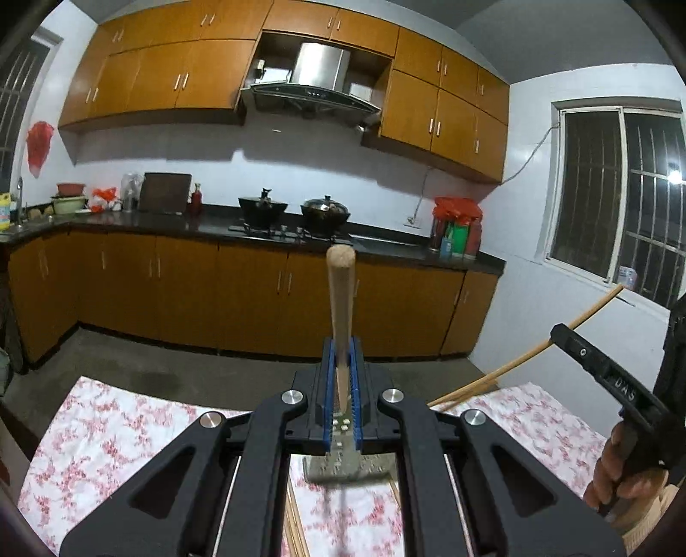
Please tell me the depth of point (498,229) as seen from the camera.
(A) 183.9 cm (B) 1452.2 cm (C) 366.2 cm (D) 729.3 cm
A
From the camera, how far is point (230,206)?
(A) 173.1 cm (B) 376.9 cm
A
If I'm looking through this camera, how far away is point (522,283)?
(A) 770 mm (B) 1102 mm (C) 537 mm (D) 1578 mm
D
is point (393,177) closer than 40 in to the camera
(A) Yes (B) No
B
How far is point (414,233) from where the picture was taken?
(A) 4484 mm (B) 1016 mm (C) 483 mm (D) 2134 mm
D
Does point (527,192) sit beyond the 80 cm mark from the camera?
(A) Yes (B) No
A
